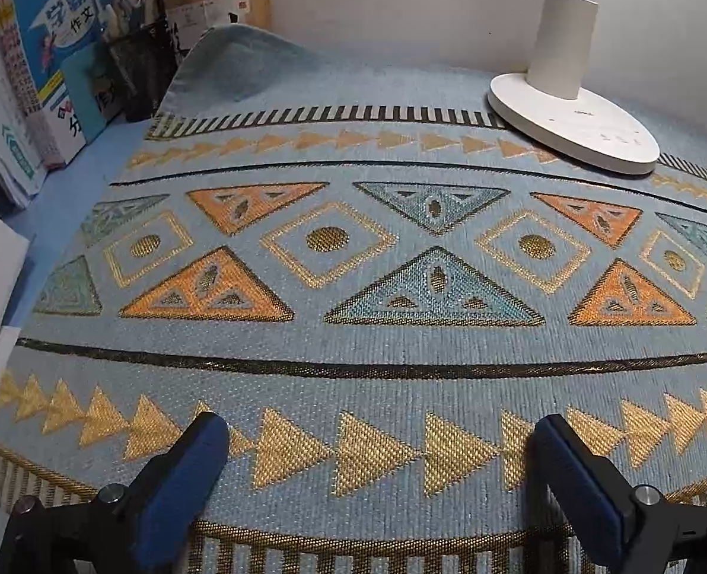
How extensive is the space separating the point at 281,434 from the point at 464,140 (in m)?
0.206

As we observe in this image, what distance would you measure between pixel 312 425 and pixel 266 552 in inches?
1.79

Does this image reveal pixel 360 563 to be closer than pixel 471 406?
Yes

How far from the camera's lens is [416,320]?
136 mm

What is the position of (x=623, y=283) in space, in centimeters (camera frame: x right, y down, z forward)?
(13.1, -0.4, 14.3)

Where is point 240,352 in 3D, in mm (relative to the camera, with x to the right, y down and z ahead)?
(-43, 24, 131)

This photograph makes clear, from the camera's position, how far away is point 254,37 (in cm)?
24.4

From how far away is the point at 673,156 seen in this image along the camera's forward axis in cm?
23.7

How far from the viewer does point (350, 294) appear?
0.477ft

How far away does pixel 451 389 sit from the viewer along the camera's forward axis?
11.8 centimetres

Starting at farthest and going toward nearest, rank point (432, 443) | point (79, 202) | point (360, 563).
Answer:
point (79, 202), point (432, 443), point (360, 563)

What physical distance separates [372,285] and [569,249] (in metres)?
0.100

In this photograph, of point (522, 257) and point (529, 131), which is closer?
point (522, 257)

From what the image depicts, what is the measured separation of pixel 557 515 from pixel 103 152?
40.1 centimetres

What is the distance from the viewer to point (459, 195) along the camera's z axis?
183 mm

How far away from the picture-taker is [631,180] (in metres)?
0.200

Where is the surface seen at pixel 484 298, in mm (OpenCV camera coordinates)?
(53, 4, 141)

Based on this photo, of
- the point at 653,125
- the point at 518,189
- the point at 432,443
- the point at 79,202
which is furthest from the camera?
the point at 653,125

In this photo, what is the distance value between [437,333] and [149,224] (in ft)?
0.546

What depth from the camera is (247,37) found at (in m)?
0.240

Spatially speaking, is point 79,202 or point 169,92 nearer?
point 79,202

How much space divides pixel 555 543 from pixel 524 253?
0.124m

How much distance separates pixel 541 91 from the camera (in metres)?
0.254
